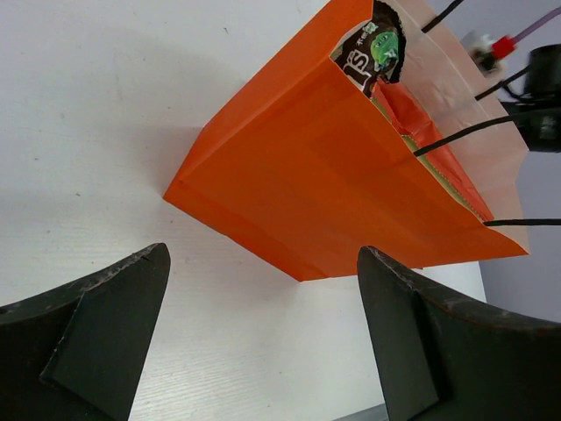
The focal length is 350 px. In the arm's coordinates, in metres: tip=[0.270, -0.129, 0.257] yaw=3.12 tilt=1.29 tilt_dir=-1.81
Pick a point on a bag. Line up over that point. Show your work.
Bag: at (301, 171)
Where the gripper would land: (126, 296)
Offset right in the image ≈ 0.063 m
Offset up in the image ≈ 0.076 m
Image right, in the arm's axes = (cos(yaw), sin(yaw)) = (cos(3.12), sin(3.12)) = (-1.000, 0.022)
Image up, in the arm's axes = (-sin(yaw), cos(yaw)) = (-0.022, -1.000)
Move = offset right × image right + offset up × image up = 0.063 × (-1.000, 0.022) + 0.076 × (-0.022, -1.000) = (-0.065, -0.075) m
New position = tip + move = (0.270, -0.129) + (-0.065, -0.075) = (0.205, -0.204) m
Distance to move = √((-0.065)² + (-0.075)²) = 0.099 m
Lined up before the move (within 0.02 m)? 0.099 ≥ 0.02, so no
